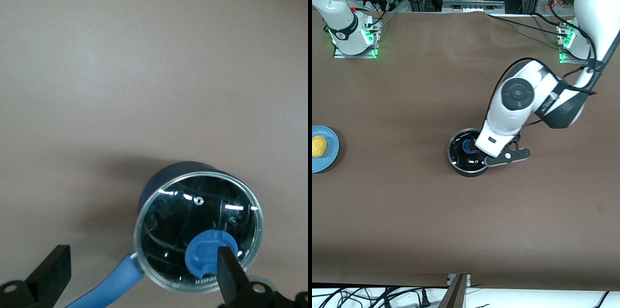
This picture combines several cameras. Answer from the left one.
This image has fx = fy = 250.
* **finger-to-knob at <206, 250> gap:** 13.2 centimetres.
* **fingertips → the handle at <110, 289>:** 19.8 centimetres.
